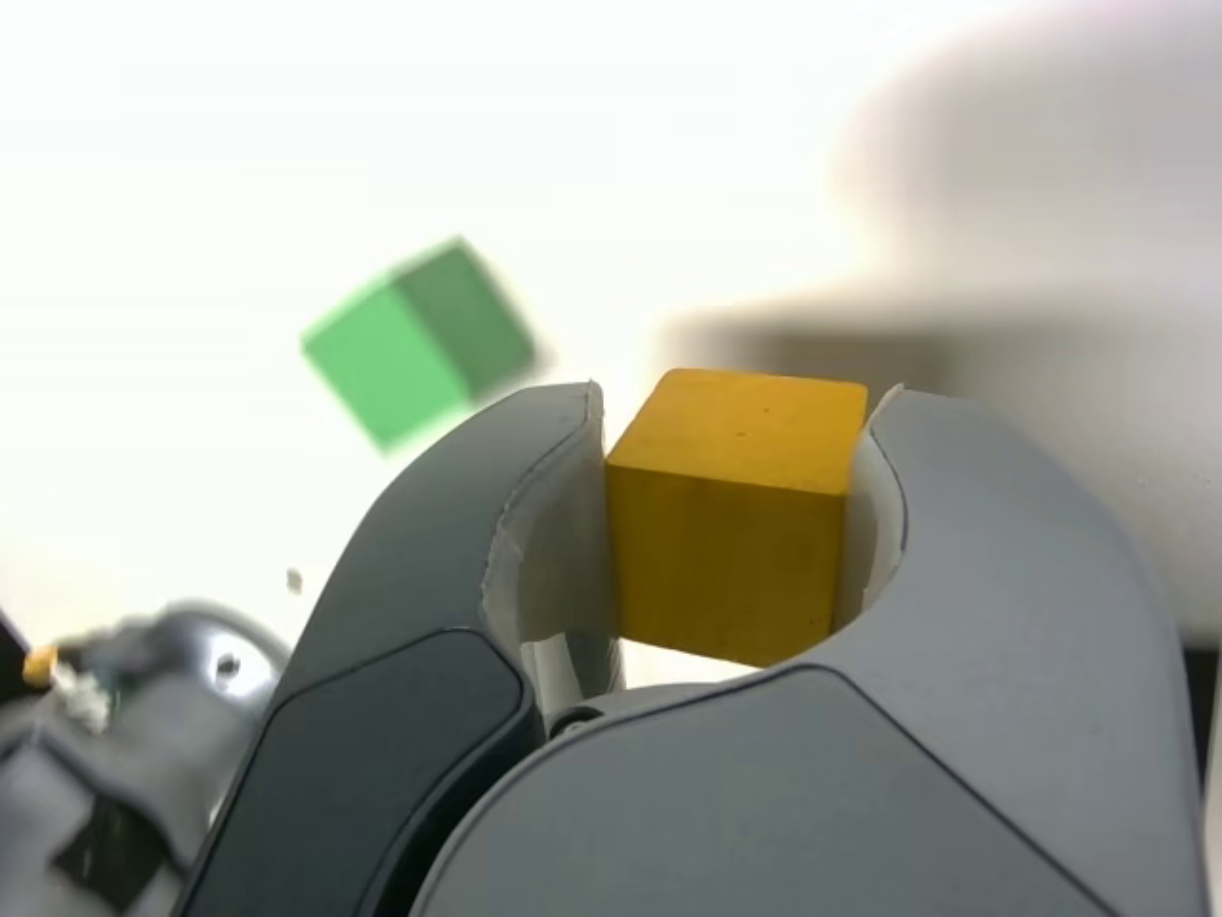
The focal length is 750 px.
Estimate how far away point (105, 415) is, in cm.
30.8
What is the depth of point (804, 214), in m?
0.184
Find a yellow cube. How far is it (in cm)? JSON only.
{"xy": [728, 472], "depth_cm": 10.7}
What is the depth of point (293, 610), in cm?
33.5
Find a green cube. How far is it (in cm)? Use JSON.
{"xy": [430, 339], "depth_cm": 19.1}
